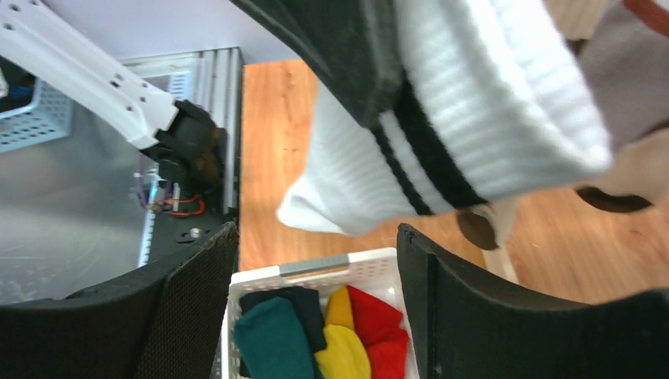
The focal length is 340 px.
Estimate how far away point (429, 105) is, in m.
0.068
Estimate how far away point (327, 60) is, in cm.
7.1
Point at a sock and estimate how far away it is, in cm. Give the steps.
Position in the image: (342, 359)
Endpoints: (319, 351), (365, 351)
Apparent size = 365 − 319 = 46 px
Actual size ≈ 5.2 cm
Distance from the camera = focal length × actual size ÷ apparent size = 340 × 5.2 ÷ 46 = 38.4 cm
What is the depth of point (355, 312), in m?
0.411
